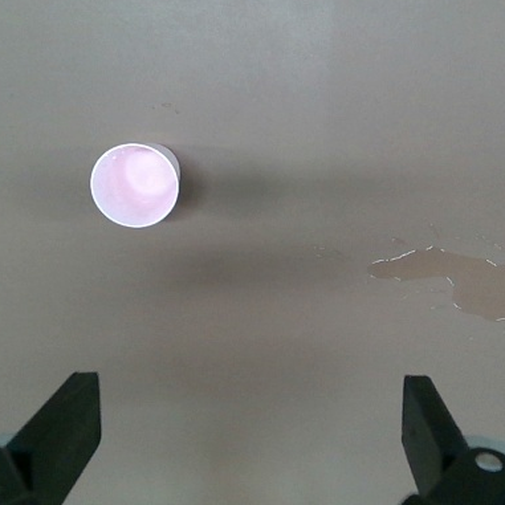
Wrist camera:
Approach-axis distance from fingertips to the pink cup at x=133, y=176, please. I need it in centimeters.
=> 37.1
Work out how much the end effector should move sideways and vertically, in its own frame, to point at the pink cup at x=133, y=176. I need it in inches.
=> left by 5.8, then up by 1.8
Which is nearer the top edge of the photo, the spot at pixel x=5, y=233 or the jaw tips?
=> the spot at pixel x=5, y=233
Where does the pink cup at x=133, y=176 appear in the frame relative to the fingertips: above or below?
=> above
